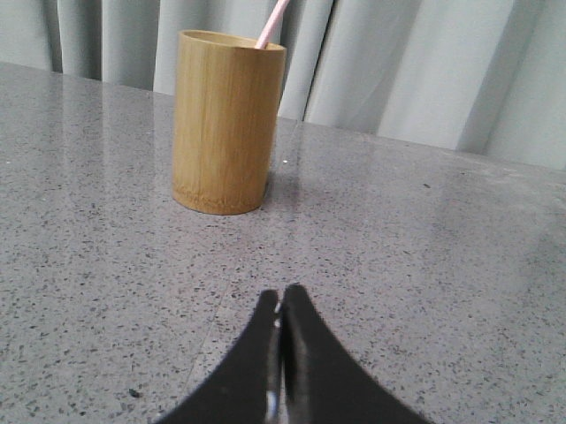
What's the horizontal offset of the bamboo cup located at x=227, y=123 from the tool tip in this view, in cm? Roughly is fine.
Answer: Left by 4 centimeters
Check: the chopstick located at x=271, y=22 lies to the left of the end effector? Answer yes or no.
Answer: Yes
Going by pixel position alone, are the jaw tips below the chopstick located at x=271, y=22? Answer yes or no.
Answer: Yes
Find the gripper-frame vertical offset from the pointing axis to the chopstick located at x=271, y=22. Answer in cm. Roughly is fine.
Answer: Up by 8 centimeters
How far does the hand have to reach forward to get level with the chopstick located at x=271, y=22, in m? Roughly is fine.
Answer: Roughly 0.28 meters
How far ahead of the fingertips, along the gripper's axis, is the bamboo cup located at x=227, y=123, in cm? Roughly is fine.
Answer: Roughly 21 centimeters
